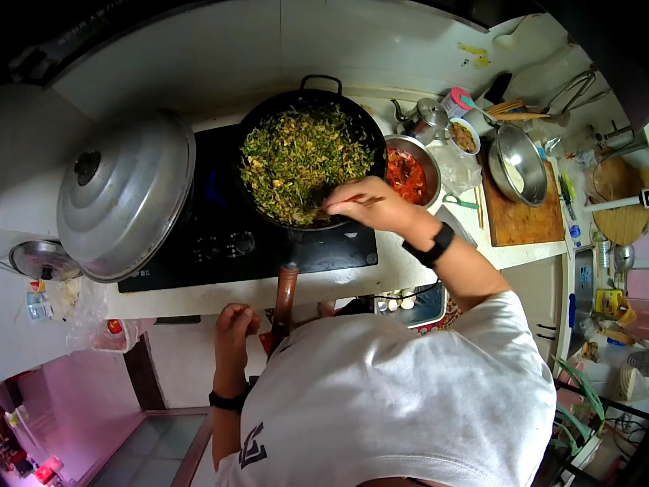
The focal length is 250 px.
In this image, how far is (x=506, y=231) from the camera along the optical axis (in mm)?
680

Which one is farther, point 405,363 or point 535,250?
point 535,250

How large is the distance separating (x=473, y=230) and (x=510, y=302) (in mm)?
477

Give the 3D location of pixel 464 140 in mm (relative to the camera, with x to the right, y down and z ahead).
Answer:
(444, -333, 659)

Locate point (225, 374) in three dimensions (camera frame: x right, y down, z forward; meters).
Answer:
(-0.165, 0.216, 0.350)

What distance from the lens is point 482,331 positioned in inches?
9.47

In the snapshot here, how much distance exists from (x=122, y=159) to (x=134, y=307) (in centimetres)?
46.1

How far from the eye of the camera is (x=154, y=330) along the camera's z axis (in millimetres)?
1306

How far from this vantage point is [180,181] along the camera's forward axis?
0.372 meters

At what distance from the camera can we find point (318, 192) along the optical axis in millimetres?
510

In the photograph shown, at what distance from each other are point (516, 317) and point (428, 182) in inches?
18.80

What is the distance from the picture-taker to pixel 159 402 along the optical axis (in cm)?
115.1

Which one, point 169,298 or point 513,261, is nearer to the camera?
point 169,298

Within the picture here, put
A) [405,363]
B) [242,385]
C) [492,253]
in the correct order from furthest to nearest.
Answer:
[492,253] > [242,385] > [405,363]

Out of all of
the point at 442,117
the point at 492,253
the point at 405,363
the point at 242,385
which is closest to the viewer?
the point at 405,363

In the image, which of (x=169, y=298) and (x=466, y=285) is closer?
(x=466, y=285)

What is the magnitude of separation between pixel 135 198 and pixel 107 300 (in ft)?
1.568

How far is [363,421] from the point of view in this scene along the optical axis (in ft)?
0.560

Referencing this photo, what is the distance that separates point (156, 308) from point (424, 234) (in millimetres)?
679

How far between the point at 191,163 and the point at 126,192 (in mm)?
127

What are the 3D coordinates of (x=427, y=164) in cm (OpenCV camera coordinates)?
(28.9, -22.5, 63.8)

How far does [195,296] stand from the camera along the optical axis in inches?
22.70

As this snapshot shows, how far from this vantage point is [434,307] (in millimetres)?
753
